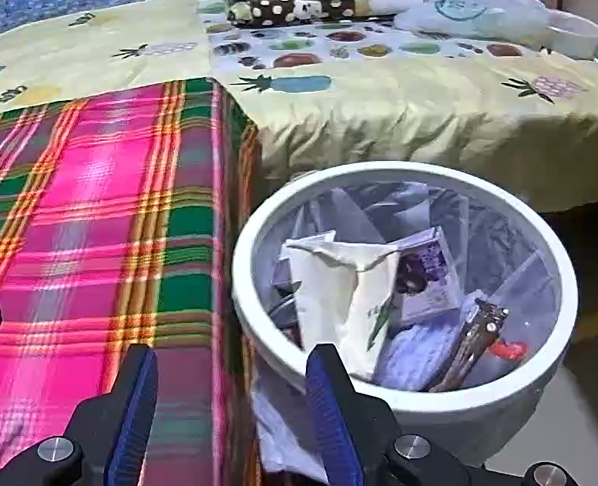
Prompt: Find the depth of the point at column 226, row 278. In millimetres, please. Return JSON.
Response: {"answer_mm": 335}

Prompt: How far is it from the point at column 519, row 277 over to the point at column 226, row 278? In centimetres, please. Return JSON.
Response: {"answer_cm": 23.4}

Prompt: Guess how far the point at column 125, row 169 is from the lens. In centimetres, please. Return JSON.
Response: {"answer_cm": 42.6}

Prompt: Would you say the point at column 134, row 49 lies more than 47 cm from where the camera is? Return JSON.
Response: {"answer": true}

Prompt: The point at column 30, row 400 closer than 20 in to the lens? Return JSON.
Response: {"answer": true}

